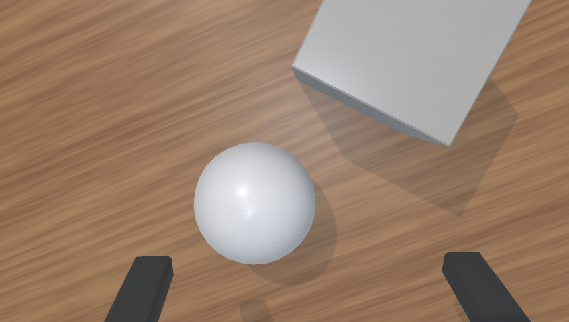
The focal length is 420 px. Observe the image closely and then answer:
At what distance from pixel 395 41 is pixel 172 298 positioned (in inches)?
5.93

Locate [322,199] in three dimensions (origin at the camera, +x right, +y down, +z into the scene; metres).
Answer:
(0.017, 0.017, 0.186)

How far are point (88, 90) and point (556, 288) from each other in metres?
0.225

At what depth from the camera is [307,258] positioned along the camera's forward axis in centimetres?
19.0

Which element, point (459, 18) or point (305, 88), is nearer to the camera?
point (459, 18)

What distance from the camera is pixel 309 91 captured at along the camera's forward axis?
0.181 metres

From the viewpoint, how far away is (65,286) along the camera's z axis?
7.84 inches

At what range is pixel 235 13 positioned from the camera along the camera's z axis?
0.179 meters

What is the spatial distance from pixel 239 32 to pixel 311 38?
0.067 m

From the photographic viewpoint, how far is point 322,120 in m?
0.182

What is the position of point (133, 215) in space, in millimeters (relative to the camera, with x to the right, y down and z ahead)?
(-69, 25, 193)

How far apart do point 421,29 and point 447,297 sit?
0.125 meters

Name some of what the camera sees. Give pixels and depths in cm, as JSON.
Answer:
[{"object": "block", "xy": [408, 58], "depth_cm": 12.0}, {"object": "ball", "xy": [254, 203], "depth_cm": 14.1}]

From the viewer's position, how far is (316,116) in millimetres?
182

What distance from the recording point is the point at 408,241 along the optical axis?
18.6 cm

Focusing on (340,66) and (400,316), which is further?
(400,316)

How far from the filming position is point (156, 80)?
0.604 ft

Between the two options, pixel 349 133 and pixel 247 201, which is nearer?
pixel 247 201
